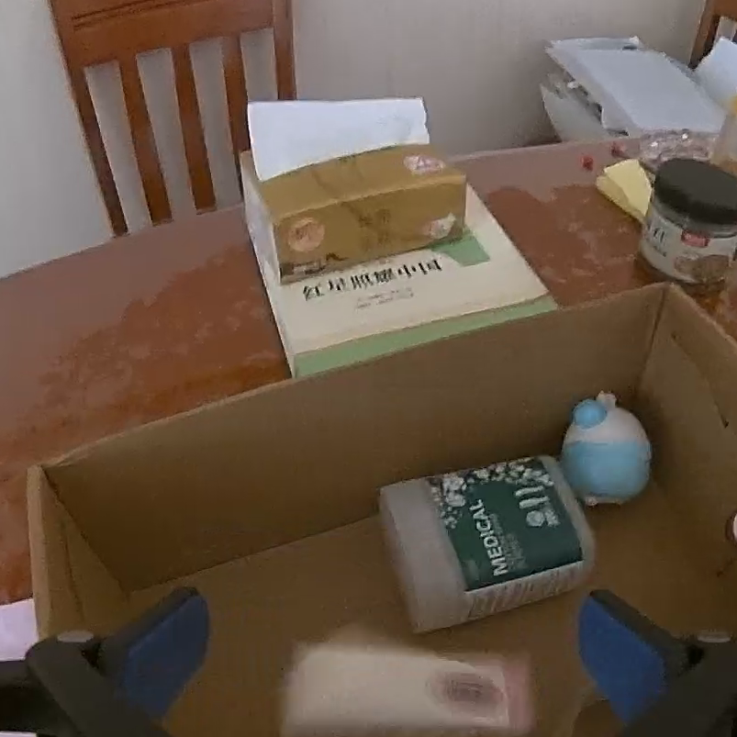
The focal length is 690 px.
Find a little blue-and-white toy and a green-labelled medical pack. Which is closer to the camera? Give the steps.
Little blue-and-white toy: pixel (607, 452), depth: about 31.6 cm
Green-labelled medical pack: pixel (490, 541), depth: about 28.6 cm
Compare the depths: 28.6 < 31.6
Closer: green-labelled medical pack
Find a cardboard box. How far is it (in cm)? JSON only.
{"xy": [311, 427], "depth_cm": 27.8}
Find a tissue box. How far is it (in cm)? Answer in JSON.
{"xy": [362, 211], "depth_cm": 41.4}
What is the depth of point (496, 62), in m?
1.176
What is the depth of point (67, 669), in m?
0.086
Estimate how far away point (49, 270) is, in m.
0.498
